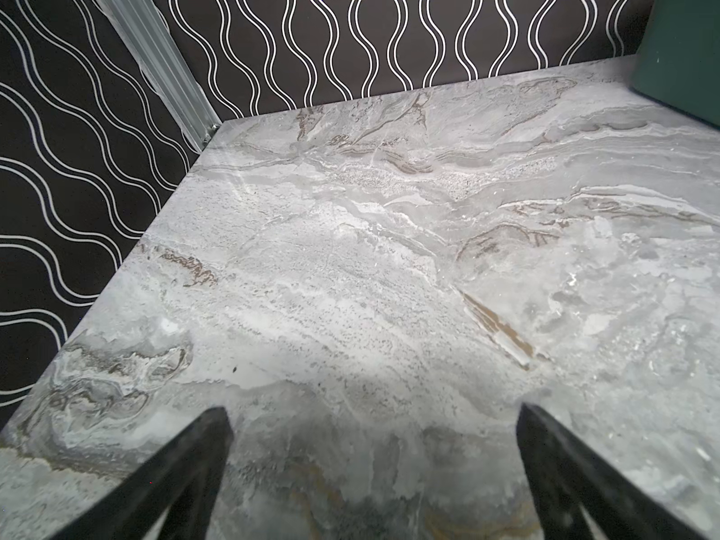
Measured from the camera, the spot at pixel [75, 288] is 11.6 inches away.
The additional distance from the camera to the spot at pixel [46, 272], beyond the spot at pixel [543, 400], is 5.3 inches.
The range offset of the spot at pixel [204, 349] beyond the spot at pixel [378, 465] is 2.3 inches.
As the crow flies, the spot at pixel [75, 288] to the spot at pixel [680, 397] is 17.1 inches.
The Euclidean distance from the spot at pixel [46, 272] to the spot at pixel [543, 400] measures 15.0 inches.
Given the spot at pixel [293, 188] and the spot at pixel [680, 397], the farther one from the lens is the spot at pixel [293, 188].
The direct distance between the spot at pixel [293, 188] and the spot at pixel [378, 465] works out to 8.6 inches.
